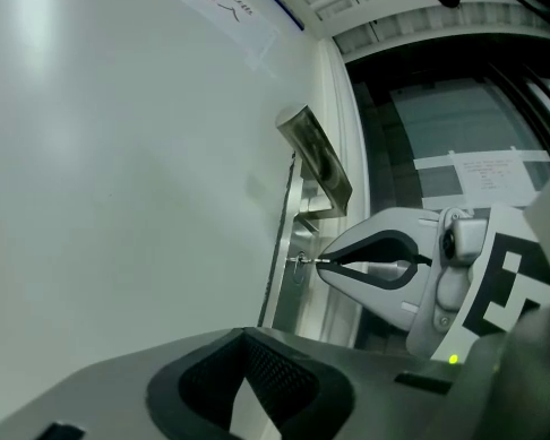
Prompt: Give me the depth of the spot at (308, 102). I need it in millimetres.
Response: about 307 millimetres

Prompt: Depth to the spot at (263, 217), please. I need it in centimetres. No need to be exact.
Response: about 17 centimetres

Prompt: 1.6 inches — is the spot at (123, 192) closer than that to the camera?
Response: no

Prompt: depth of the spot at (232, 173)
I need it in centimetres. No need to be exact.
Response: about 14 centimetres

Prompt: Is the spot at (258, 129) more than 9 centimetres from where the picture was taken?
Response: yes

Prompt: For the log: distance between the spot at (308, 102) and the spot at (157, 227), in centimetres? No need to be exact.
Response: about 35 centimetres

